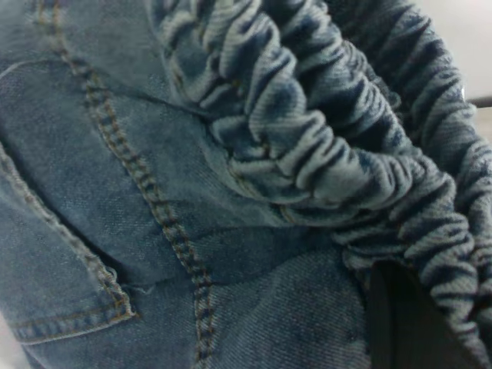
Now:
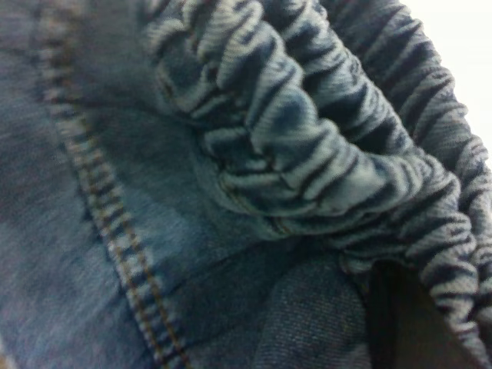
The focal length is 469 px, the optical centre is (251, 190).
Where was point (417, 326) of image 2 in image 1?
on the gripper
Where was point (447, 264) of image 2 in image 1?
moved
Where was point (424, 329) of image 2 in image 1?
on the gripper
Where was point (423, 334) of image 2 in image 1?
on the gripper
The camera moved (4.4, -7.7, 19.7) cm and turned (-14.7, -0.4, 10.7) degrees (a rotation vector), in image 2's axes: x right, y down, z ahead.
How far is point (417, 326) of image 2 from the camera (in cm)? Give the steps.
Match in image 1: it moves with the camera, so can't triangulate
Depth ≈ 9.4 cm
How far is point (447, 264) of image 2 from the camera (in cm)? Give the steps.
Match in image 1: it moved, so can't triangulate
Depth ≈ 10.1 cm
